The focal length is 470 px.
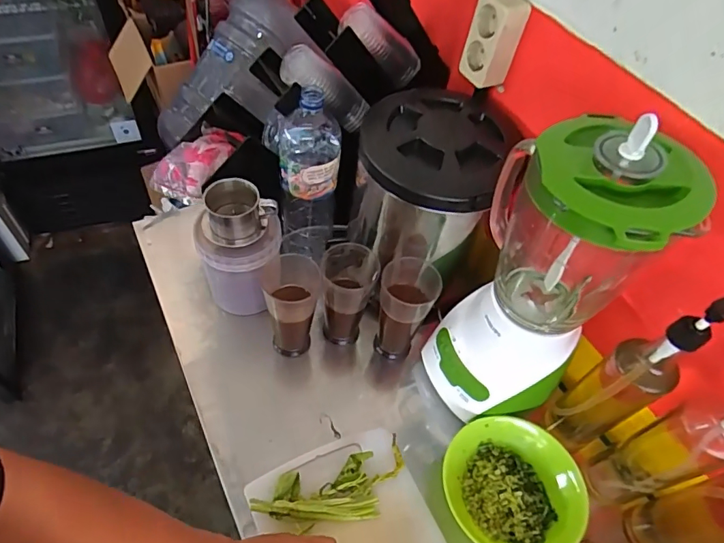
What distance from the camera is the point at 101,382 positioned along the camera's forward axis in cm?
143.3

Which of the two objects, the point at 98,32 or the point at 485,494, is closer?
the point at 485,494

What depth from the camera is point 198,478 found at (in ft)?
4.170

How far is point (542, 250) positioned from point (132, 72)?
3.609ft

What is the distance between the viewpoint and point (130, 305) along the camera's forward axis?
1.550 m

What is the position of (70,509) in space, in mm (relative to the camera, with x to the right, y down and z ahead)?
(-234, 192, 358)

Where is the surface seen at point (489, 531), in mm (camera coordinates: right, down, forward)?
(154, 316, 569)

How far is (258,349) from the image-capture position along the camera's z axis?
0.731 m

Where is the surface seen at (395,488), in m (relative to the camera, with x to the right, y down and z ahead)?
(0.042, 0.283, 0.605)

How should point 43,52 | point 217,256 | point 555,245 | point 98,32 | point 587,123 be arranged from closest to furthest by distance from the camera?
1. point 587,123
2. point 555,245
3. point 217,256
4. point 43,52
5. point 98,32

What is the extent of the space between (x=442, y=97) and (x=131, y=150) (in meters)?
1.329

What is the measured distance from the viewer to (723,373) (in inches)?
20.39

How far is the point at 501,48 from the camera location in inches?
24.54

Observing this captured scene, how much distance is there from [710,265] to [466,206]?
0.248 metres

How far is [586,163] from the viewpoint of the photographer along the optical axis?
0.436 metres

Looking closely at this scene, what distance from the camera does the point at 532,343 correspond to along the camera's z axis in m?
0.612

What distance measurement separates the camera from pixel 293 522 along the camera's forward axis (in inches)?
22.38

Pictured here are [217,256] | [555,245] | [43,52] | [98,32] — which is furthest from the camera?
[98,32]

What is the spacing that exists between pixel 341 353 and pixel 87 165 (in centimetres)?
134.8

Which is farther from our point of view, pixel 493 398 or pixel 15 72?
pixel 15 72

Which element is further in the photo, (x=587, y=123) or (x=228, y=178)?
(x=228, y=178)

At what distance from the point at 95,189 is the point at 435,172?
1494 mm

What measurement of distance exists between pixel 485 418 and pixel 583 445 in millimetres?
156
